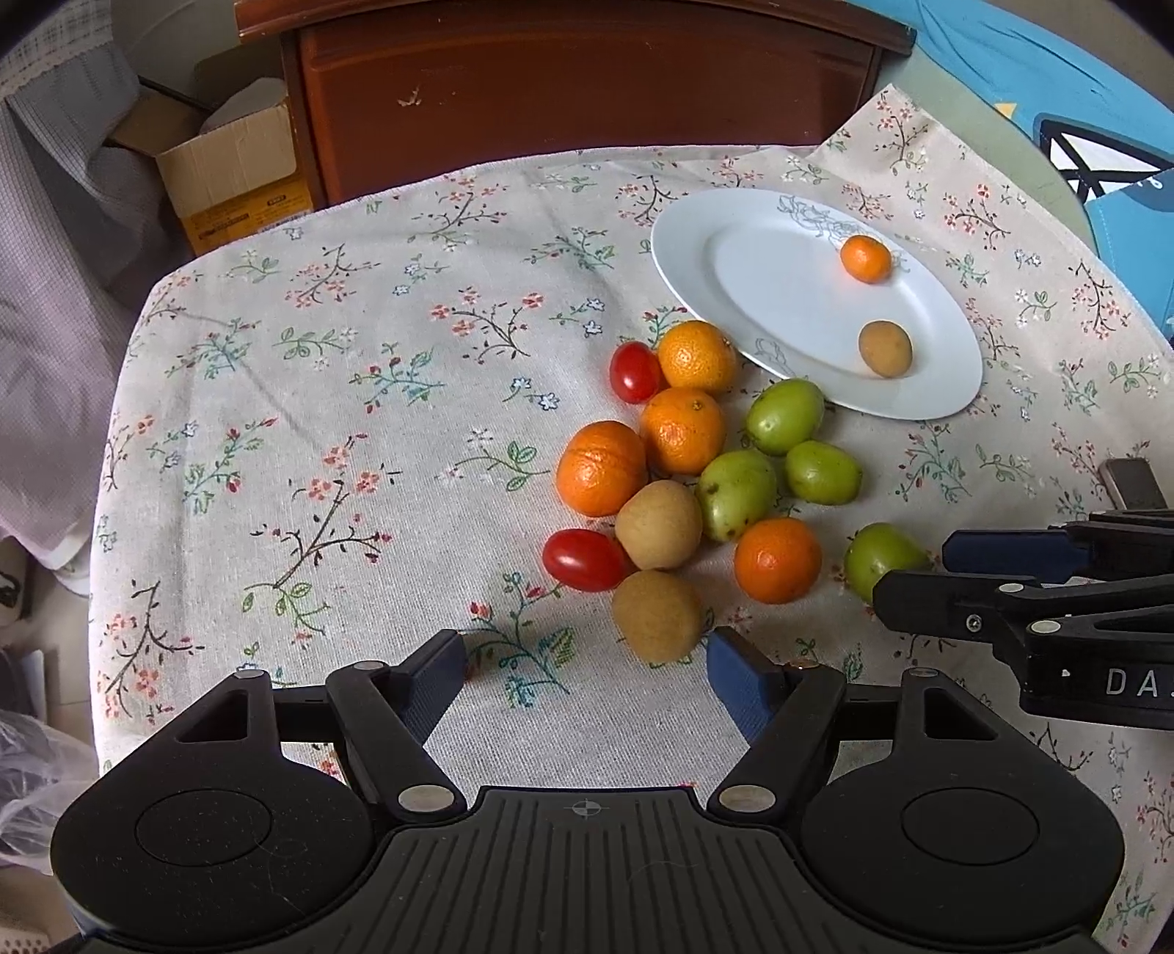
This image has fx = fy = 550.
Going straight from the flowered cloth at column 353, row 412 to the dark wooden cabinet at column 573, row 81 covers 26.0 cm.
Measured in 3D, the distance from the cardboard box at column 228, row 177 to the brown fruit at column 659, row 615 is 46.9 cm.
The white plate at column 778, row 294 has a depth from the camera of 26.5 cm.
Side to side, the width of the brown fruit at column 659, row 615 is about 2.5 cm.
